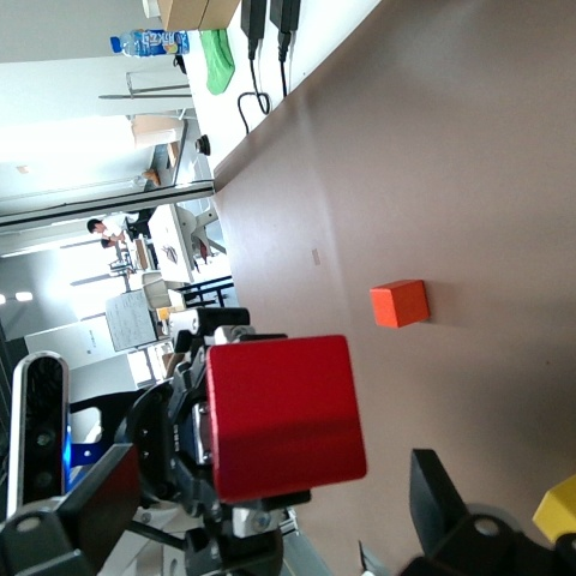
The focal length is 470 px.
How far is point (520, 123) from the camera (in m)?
0.392
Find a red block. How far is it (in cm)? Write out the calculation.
Pixel: (287, 437)
Endpoints: (273, 339), (292, 492)
Size in the image = √((292 - 273)² + (492 - 339)²) = 154 px
Physical size ≈ 5.2 cm
Distance from the camera = focal length · physical size / size in the image = 470 · 5.2 / 154 = 15.9 cm
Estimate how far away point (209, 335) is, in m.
0.289
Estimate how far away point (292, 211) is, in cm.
90.8
